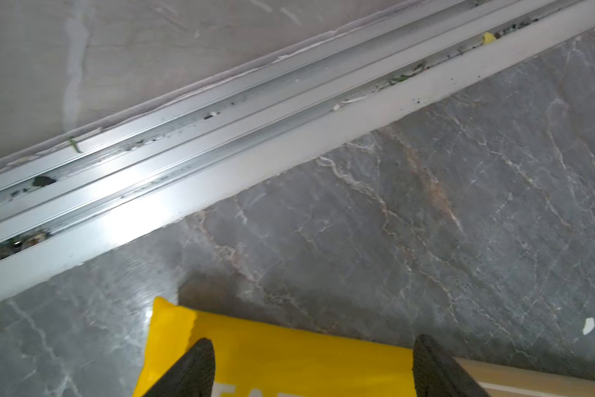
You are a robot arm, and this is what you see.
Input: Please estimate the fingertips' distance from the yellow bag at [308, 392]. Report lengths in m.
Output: roughly 0.029 metres
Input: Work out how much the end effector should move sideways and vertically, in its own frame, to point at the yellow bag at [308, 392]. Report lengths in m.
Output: 0.002 metres left, 0.029 metres down
